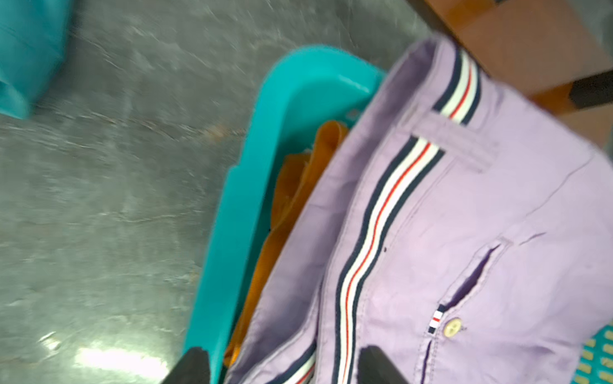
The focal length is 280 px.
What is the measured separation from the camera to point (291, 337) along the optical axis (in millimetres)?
114

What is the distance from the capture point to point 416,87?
0.398 ft

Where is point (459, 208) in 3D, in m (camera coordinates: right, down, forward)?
(0.075, 0.008, 0.148)

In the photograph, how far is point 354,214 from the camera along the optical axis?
117mm

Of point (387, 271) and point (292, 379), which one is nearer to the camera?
point (292, 379)

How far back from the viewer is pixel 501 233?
17.1 cm

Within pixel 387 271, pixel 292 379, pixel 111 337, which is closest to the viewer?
pixel 292 379

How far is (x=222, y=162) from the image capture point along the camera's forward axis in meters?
0.21

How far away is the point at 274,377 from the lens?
0.11 m

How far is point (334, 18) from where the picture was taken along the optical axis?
0.826 ft

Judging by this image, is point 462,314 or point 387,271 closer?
point 387,271

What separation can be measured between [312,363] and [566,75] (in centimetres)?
42.8

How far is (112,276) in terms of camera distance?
0.18 meters

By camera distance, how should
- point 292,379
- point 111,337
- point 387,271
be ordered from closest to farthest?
point 292,379
point 387,271
point 111,337

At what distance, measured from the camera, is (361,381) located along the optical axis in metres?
0.09

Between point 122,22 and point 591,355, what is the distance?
44.9 cm

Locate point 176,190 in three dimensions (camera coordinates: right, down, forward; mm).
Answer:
(-96, -1, 197)

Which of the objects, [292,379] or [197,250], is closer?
[292,379]

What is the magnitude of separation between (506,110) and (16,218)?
27.8 cm

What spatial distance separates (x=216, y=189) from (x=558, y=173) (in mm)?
207

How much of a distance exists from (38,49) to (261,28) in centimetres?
14.8

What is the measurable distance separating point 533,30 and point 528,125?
0.27m

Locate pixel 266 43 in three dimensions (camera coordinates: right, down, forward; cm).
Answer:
(-3.3, -11.1, 22.6)
